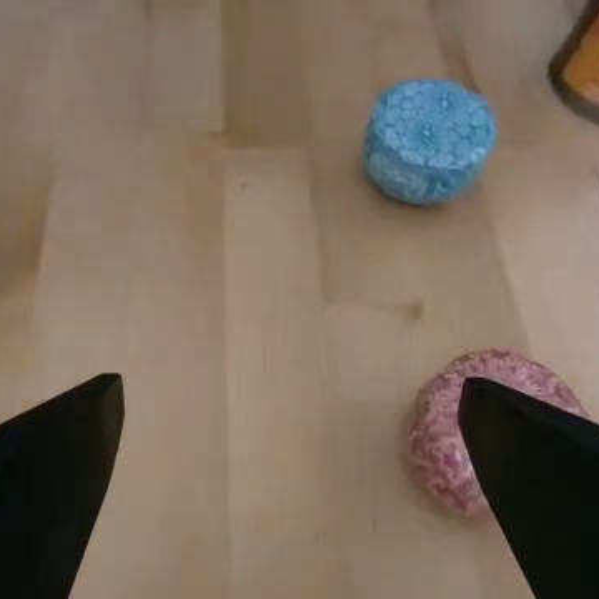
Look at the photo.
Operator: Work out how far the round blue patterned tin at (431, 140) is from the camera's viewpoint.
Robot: ~26cm
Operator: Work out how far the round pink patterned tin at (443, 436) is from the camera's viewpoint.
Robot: ~19cm
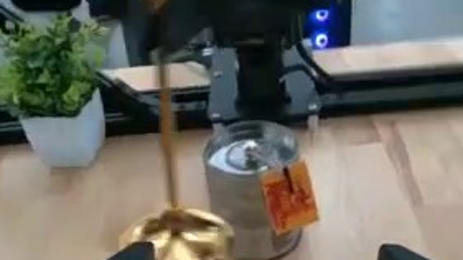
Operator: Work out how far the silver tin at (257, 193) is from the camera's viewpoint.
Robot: ~39cm
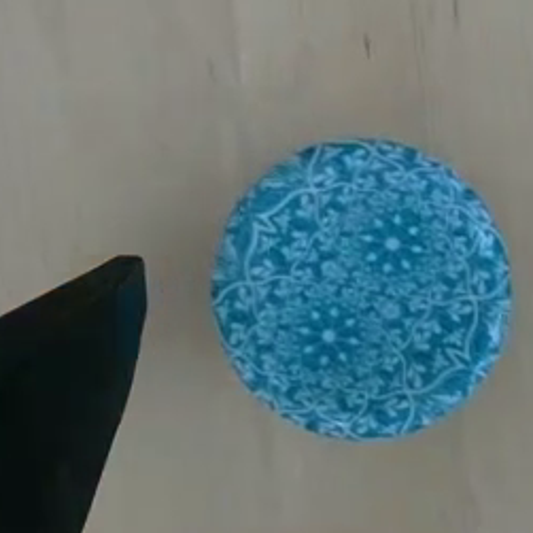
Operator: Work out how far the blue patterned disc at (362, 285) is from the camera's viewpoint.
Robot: ~14cm
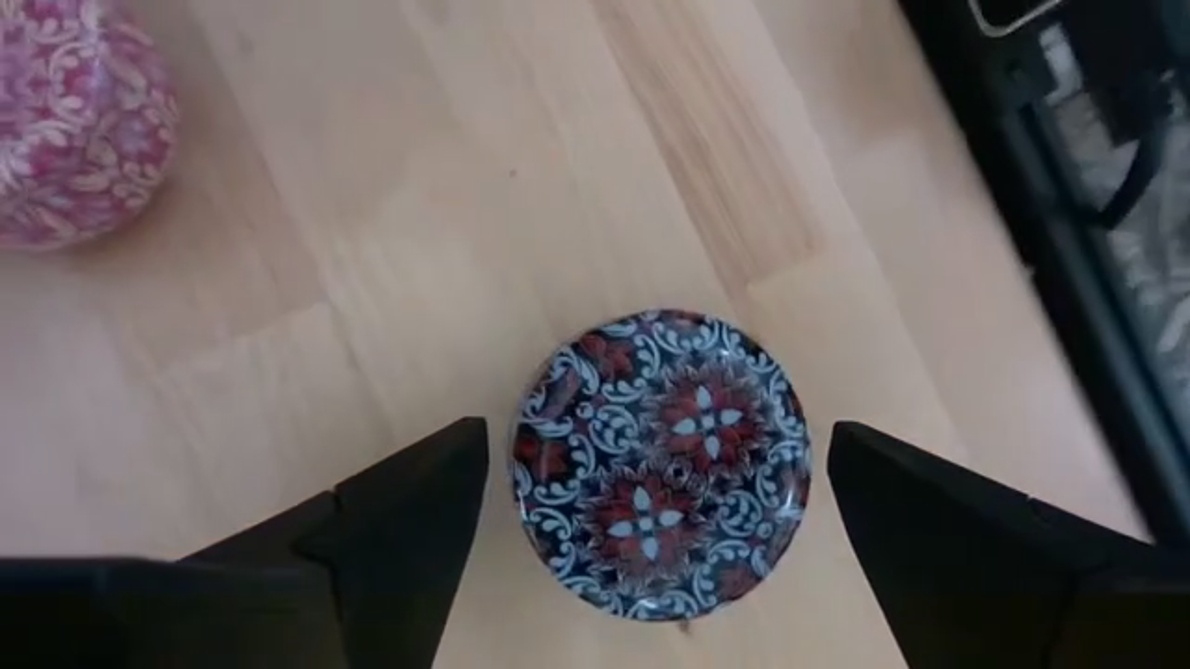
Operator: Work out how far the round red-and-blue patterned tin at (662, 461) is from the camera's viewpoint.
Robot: ~12cm
